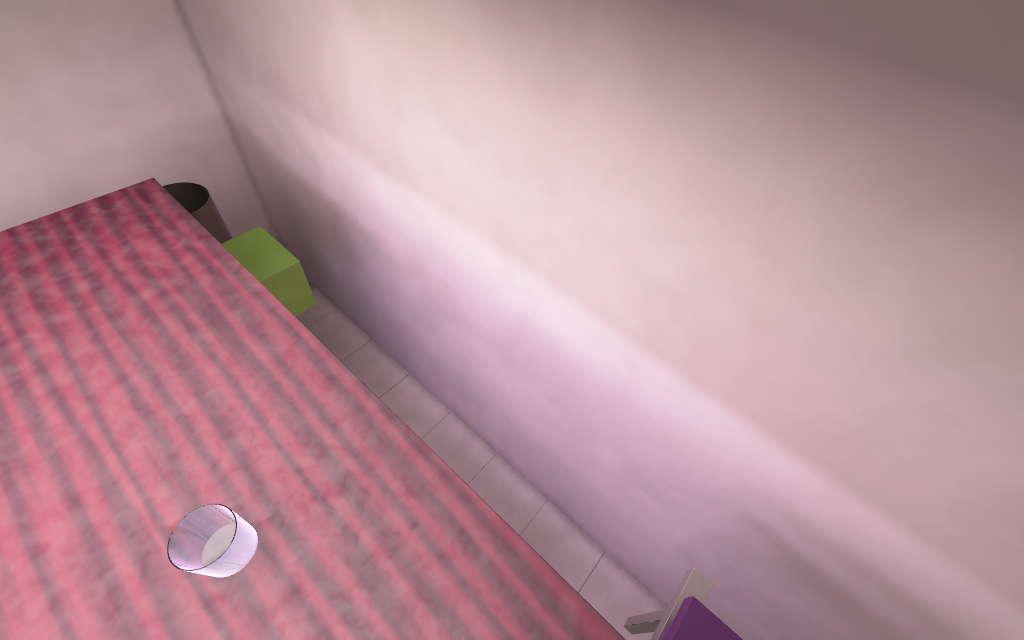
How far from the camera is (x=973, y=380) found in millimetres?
730

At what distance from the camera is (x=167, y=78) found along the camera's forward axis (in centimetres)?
214.5

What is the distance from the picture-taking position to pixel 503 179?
122.1cm

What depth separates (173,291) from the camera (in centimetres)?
112.4

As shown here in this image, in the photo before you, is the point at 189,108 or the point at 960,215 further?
the point at 189,108

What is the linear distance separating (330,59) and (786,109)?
1415mm

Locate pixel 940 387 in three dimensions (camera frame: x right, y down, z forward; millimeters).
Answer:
(771, 121, 770)

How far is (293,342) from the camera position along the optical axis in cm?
106.4

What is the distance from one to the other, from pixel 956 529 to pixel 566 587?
0.84 m

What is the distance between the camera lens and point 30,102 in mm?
1843

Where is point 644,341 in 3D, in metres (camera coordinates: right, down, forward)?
(0.375, 0.061, 1.210)

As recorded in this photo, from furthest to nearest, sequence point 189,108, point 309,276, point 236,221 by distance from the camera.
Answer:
point 309,276 → point 236,221 → point 189,108

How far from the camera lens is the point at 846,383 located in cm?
88.4

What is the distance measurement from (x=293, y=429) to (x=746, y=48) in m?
1.11

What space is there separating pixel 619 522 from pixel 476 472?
891mm

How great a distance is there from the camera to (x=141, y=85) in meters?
2.09

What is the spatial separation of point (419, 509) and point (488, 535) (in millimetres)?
146

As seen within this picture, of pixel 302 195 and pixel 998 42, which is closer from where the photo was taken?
pixel 998 42

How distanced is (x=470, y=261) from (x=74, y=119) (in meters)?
2.03

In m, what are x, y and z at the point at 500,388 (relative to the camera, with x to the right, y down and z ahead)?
(-0.055, 0.327, 2.045)

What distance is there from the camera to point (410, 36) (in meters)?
1.15

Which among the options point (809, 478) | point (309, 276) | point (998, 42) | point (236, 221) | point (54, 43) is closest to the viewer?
point (998, 42)

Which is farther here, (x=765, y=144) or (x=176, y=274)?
(x=176, y=274)
